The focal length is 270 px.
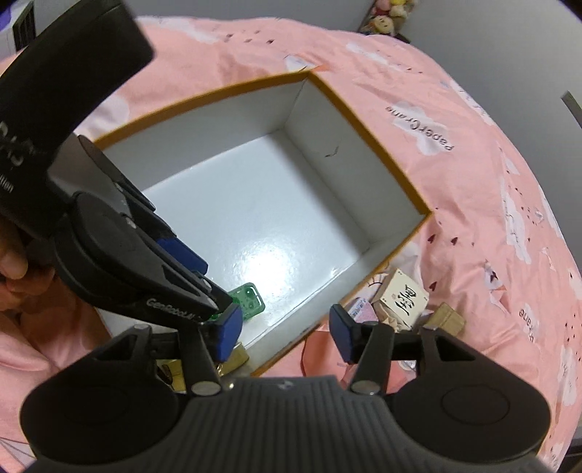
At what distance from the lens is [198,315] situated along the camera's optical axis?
112 millimetres

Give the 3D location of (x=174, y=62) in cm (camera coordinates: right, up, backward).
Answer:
(-14.8, 24.3, -28.0)

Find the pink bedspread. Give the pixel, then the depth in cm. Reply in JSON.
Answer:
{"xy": [491, 182], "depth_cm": 43.8}

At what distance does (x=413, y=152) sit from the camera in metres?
0.463

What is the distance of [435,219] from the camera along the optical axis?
0.354 m

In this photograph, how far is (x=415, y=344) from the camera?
0.263ft

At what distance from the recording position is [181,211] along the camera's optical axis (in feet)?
0.923

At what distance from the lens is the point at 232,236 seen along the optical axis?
290mm

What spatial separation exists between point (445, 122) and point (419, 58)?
57.3 centimetres

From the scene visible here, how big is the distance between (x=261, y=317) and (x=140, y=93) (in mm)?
297

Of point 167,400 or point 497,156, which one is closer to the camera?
point 167,400

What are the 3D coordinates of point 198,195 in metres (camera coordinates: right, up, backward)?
(-0.099, 0.056, -0.293)

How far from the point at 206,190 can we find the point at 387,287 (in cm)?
24.2

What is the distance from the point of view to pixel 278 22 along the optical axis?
1.749ft

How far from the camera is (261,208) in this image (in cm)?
31.1

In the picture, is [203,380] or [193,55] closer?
[203,380]

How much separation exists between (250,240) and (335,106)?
6.91 inches

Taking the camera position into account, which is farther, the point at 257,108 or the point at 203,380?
the point at 257,108
